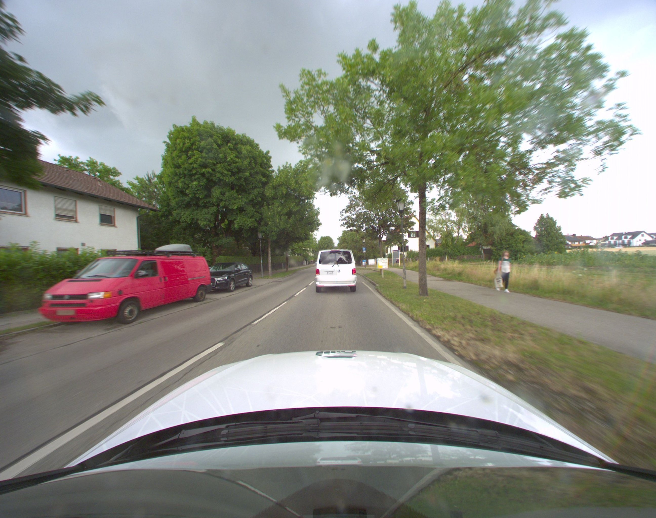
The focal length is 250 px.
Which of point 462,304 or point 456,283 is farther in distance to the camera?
point 456,283

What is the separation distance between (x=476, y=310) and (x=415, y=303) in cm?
160

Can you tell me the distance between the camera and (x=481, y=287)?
1191 centimetres

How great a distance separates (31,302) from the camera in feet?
28.0

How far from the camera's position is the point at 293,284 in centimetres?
1556

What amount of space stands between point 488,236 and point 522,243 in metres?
4.58

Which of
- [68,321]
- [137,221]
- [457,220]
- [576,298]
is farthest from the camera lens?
[457,220]

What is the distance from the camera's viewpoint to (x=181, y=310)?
8335mm

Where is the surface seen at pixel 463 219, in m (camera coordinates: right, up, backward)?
(19.95, 5.79, -37.40)

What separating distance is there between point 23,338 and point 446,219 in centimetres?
4224

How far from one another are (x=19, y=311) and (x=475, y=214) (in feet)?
146

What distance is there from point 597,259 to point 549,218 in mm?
18372

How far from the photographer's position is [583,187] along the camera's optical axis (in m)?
6.37

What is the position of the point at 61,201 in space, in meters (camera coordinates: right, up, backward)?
(-15.02, 3.05, -13.58)

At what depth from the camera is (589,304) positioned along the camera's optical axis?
718 centimetres

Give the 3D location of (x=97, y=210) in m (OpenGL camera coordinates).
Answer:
(-14.82, 2.94, -15.49)

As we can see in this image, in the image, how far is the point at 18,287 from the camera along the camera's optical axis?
8201 millimetres

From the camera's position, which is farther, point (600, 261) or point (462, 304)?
point (600, 261)

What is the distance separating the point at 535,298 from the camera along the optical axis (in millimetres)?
8656

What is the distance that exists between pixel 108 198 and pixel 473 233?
43635mm

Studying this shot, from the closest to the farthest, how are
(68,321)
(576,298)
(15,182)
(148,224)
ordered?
(15,182), (68,321), (576,298), (148,224)

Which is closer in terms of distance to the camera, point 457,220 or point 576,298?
point 576,298

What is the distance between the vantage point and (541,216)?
38.9 m
